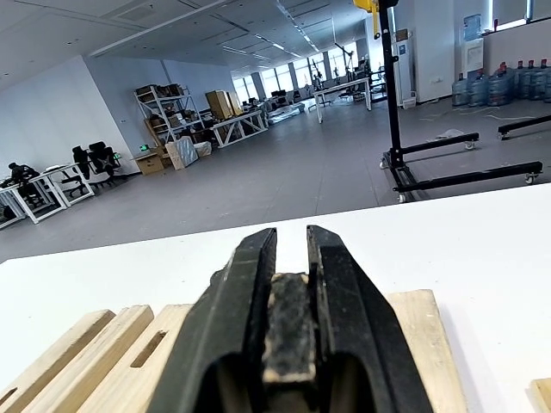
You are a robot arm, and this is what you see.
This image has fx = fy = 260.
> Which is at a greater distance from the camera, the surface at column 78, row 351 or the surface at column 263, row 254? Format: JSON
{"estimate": "surface at column 78, row 351"}
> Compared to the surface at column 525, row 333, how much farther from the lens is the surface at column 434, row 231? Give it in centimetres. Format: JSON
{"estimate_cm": 12.8}
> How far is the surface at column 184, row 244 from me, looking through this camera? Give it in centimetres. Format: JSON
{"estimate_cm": 46.5}
